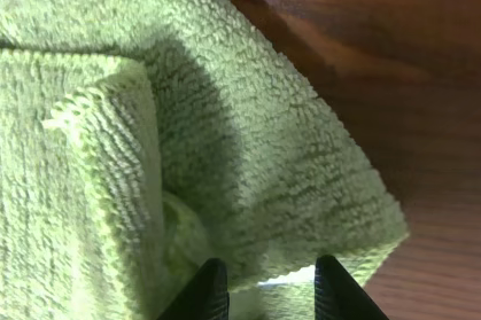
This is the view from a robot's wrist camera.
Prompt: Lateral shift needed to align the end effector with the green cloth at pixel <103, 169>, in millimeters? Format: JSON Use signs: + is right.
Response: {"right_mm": -38}

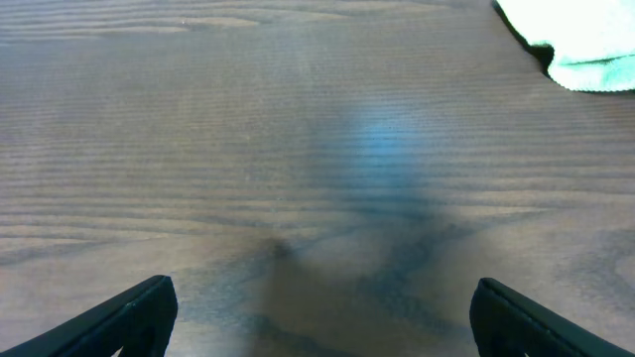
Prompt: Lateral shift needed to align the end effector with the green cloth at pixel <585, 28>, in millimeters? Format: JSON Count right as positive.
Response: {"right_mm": 199}

